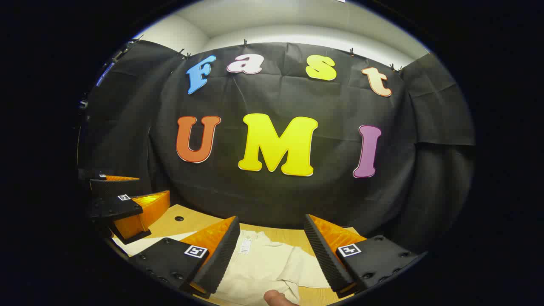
### Please tell me the depth of the surface at (219, 212) as seen from the camera. I need it in inches. Return JSON.
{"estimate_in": 26.8}

### Please tell me the depth of the surface at (373, 148) as seen from the camera. I need it in inches. Return JSON.
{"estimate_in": 23.0}

### Please tell me the depth of the surface at (287, 58) as seen from the camera. I need it in inches. Return JSON.
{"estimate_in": 24.7}

### Please tell me the depth of the surface at (180, 226) as seen from the camera. I need it in inches. Return JSON.
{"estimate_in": 19.1}

### Please tell me the depth of the surface at (186, 149) as seen from the camera. I need it in inches. Return JSON.
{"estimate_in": 26.4}

### Please tell me the depth of the surface at (274, 199) as seen from the camera. I need it in inches. Return JSON.
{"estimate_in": 25.8}

